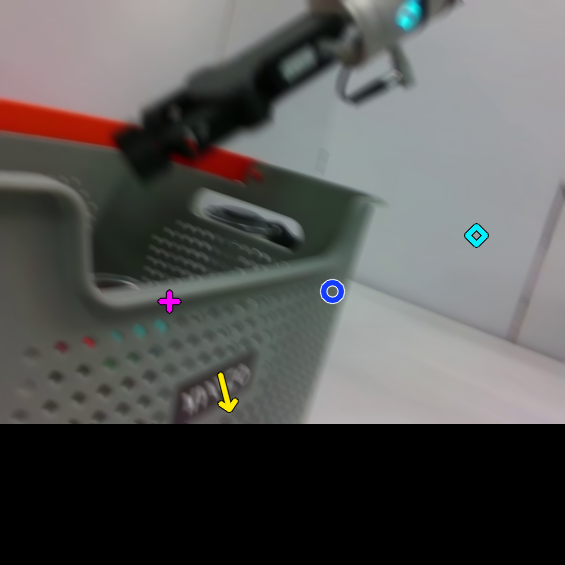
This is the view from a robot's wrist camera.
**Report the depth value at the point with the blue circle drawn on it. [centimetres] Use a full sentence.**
In camera coordinates, the point with the blue circle drawn on it has a depth of 34.6 centimeters.

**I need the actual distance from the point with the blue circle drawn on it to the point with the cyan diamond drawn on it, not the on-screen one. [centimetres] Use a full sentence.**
From the point with the blue circle drawn on it to the point with the cyan diamond drawn on it it is 58.5 centimeters.

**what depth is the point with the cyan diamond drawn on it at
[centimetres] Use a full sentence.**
The estimated depth of the point with the cyan diamond drawn on it from the camera is 85.9 centimeters.

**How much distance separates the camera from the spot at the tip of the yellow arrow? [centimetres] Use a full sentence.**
The distance from the camera to the spot at the tip of the yellow arrow is 26.2 centimeters.

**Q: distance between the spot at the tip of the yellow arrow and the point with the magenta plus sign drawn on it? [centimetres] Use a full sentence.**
As the crow flies, the spot at the tip of the yellow arrow to the point with the magenta plus sign drawn on it is 9.6 centimeters.

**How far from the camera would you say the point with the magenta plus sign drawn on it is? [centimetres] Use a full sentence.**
The distance between the lens and the point with the magenta plus sign drawn on it is 19.1 centimeters.

